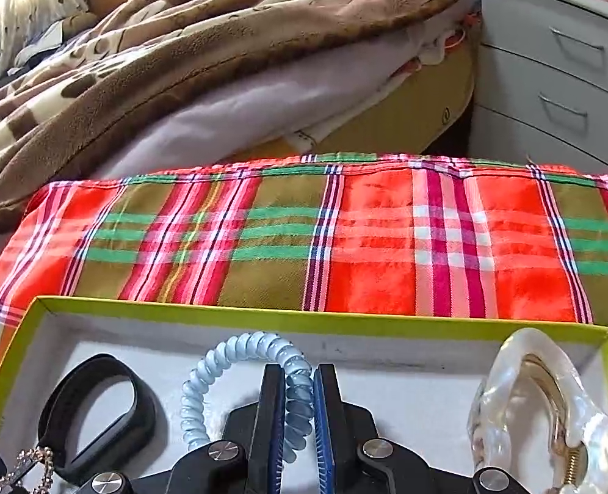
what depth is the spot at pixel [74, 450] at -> about 0.134 m
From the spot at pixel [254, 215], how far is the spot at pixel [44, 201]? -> about 0.200 m
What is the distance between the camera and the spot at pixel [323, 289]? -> about 0.174 m
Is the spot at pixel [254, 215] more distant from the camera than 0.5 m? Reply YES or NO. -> NO
